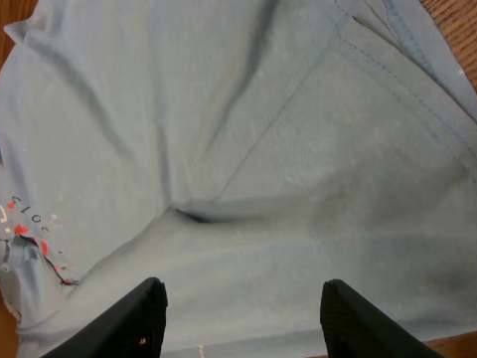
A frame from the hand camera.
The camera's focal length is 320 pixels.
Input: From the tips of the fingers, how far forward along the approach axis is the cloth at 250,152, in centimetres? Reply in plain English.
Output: Along the tool axis, the cloth at 250,152 sits beyond the tool tip by 12.0cm.
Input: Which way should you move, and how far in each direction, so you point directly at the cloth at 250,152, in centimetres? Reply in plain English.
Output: Along its own axes, the gripper should go toward the cloth at 250,152 by 0.4cm right and 0.1cm up.
